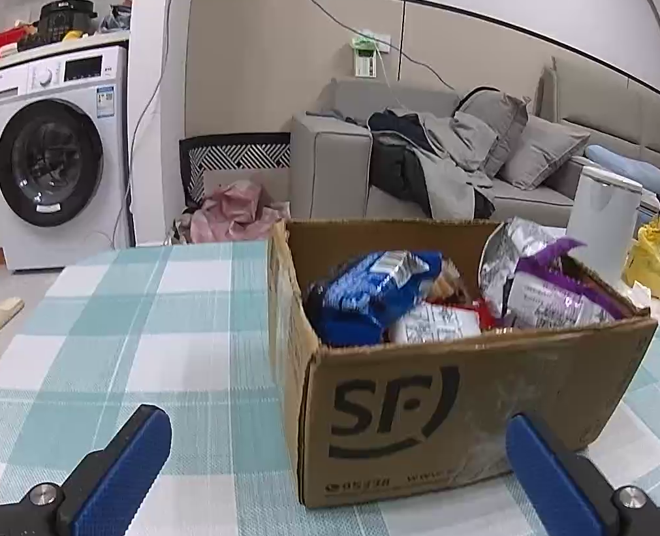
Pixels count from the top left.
**does the checked tablecloth at (153, 341) exceed 90cm in distance from the camera
Return a boolean.**
False

**What's nearer the camera in this picture, the point at (341, 57) or the point at (333, 181)?**
The point at (333, 181).

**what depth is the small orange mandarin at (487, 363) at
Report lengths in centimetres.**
I'd need a view that shows the small orange mandarin, and this one doesn't.

